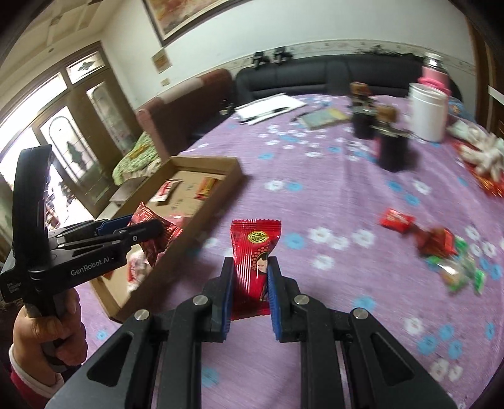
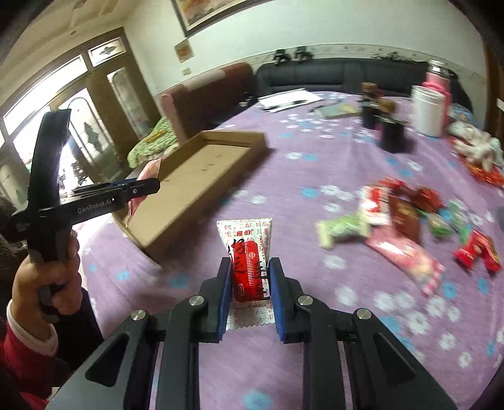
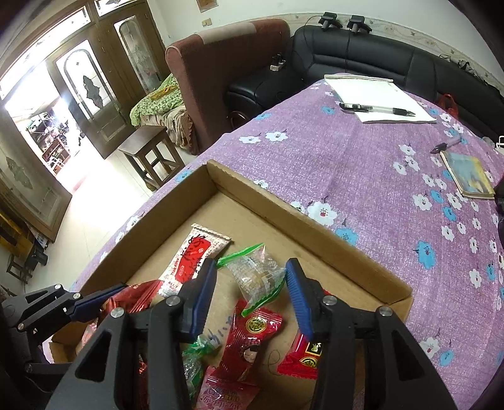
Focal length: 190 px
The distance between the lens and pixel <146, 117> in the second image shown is 274cm.
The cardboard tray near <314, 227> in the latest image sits 12cm from the camera.
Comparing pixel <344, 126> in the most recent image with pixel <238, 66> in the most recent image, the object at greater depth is pixel <238, 66> in the most recent image.
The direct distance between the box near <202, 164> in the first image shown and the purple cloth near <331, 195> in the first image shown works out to 25cm.
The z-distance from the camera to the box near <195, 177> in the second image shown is 38cm.
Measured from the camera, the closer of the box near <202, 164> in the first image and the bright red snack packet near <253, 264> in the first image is the bright red snack packet.
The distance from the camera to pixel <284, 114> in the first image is 49cm.
